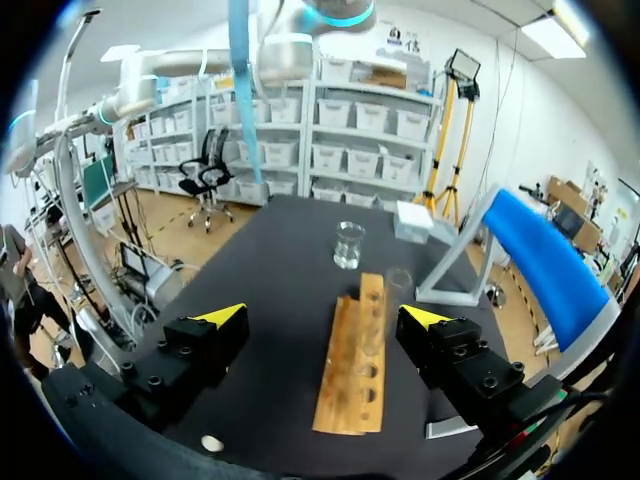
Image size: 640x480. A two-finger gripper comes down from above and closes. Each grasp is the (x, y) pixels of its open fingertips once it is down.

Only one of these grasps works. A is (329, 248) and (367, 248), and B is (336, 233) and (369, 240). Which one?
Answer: A

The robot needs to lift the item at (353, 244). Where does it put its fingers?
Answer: [[329, 246], [365, 253]]

